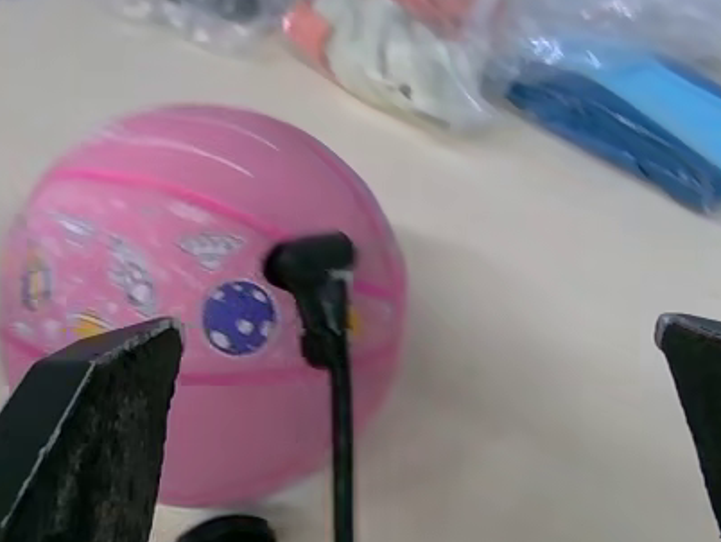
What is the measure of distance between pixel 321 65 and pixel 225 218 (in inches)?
17.27

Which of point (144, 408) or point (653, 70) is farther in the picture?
point (653, 70)

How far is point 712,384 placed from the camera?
0.088 metres

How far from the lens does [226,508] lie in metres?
0.318

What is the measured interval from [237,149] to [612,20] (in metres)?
0.473

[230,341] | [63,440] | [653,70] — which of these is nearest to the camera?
[63,440]

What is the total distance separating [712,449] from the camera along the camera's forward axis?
88 millimetres

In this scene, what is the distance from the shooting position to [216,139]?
255mm

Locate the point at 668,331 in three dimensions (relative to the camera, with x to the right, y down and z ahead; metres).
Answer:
(0.044, 0.009, 0.100)

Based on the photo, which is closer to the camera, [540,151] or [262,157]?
[262,157]

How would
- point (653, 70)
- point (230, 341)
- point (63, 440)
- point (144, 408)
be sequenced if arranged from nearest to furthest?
point (63, 440)
point (144, 408)
point (230, 341)
point (653, 70)

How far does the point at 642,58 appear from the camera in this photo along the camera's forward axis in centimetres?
55.5

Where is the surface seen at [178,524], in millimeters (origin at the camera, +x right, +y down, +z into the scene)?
(-86, 120, 321)

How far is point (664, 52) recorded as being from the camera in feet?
1.873

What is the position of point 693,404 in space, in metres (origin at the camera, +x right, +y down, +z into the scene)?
(0.045, 0.018, 0.093)

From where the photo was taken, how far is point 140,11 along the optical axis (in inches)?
29.37

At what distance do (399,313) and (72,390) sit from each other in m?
0.234

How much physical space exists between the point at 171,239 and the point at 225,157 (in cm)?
3.7

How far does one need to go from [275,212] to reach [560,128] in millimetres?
385

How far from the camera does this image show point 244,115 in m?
0.271

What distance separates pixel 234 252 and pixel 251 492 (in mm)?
107

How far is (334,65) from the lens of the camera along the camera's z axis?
0.617 meters
